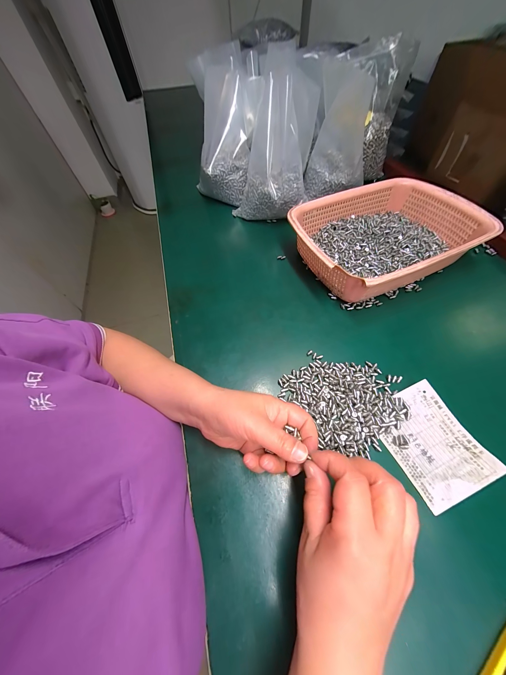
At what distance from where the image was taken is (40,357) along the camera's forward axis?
19.7 cm

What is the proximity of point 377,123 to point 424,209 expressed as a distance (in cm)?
22.9

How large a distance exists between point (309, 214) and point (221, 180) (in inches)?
8.82

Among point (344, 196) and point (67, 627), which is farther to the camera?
point (344, 196)

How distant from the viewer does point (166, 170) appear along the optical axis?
0.703 metres

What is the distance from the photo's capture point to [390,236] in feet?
1.323

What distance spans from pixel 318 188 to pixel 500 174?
1.084 feet

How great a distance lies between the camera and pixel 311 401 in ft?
0.912

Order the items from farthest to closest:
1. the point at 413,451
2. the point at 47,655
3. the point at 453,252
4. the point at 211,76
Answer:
the point at 211,76 > the point at 453,252 > the point at 413,451 > the point at 47,655

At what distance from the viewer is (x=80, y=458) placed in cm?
17.0

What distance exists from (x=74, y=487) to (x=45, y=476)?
0.020 m

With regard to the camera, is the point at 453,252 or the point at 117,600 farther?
the point at 453,252

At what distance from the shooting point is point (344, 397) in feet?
0.902

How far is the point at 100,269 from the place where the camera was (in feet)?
5.161

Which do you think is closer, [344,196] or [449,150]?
[344,196]

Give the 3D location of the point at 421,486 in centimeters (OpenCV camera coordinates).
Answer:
(17.7, 15.7, 23.3)

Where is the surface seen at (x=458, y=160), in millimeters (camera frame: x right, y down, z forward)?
(434, -373, 468)

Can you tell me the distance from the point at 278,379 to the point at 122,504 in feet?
0.651

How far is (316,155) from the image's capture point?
1.569ft

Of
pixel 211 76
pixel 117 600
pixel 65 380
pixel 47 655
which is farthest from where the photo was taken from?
pixel 211 76

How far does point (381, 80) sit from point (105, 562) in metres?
0.811

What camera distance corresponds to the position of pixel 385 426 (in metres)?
0.261

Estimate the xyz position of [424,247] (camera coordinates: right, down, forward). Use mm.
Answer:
(305, -160, 394)
